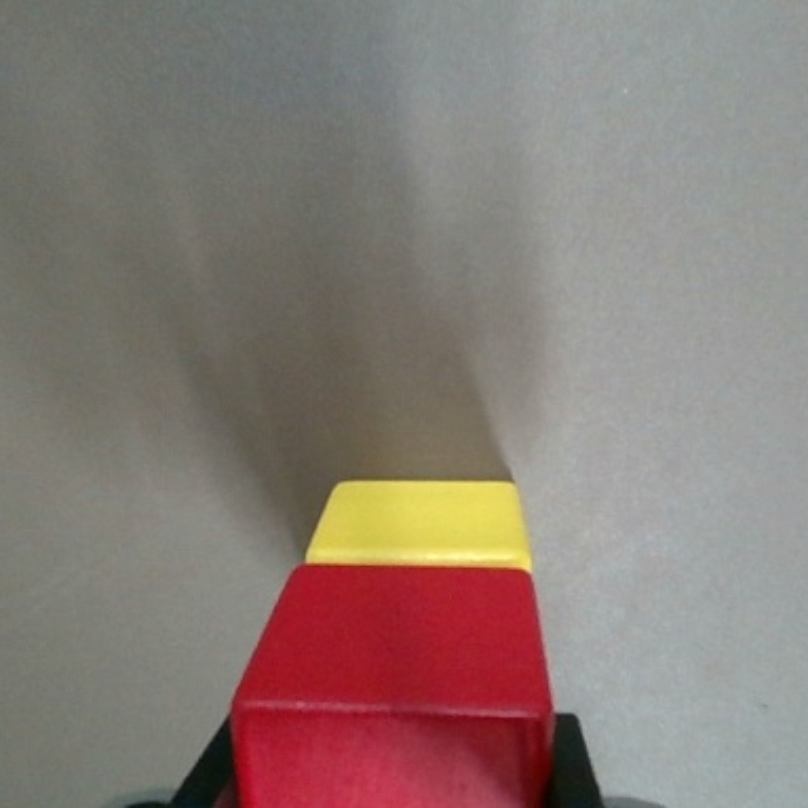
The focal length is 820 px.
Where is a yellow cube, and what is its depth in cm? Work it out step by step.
Location: (416, 526)
Edge pixels: (321, 518), (525, 527)
Size in pixels = √((525 − 321)² + (527 − 518)²) = 204 px
Real size ≈ 4.8 cm
Distance = focal length × real size / size in pixels = 820 × 4.8 / 204 = 19.3 cm
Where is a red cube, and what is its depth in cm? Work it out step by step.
Location: (382, 779)
Edge pixels: (236, 747), (550, 757)
Size in pixels = √((550 − 236)² + (757 − 747)²) = 314 px
Real size ≈ 4.8 cm
Distance = focal length × real size / size in pixels = 820 × 4.8 / 314 = 12.5 cm
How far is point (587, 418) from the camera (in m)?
0.220
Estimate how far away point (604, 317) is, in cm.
21.2
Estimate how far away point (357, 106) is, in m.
0.197
